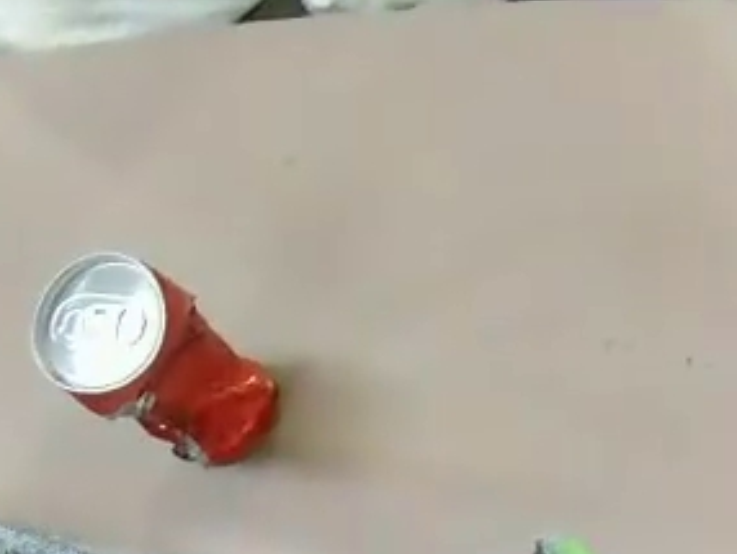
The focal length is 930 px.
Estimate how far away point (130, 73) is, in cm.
56.3
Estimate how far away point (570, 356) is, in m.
0.355
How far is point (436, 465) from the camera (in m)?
0.366
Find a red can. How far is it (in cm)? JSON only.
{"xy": [127, 341], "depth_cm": 31.5}
